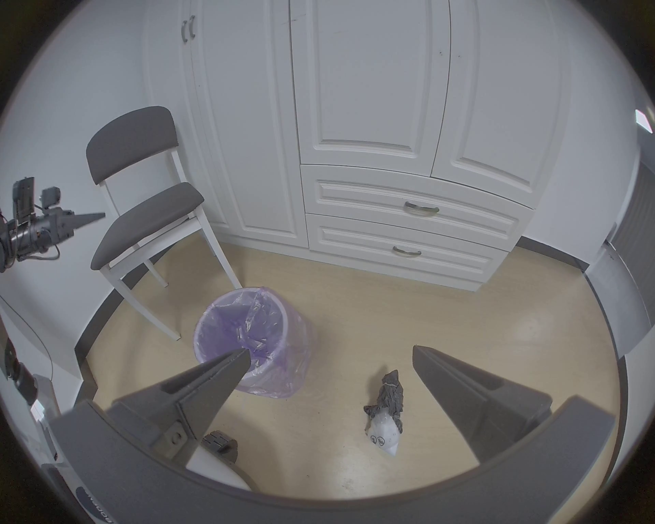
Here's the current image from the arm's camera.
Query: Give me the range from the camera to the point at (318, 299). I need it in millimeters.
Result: 692 mm
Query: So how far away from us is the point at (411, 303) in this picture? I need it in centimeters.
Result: 66.3 cm
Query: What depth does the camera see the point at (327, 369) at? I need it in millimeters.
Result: 503 mm
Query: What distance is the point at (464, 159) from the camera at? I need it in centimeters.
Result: 36.6 cm
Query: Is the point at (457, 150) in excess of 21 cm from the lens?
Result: Yes
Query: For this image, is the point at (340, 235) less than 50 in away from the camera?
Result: Yes
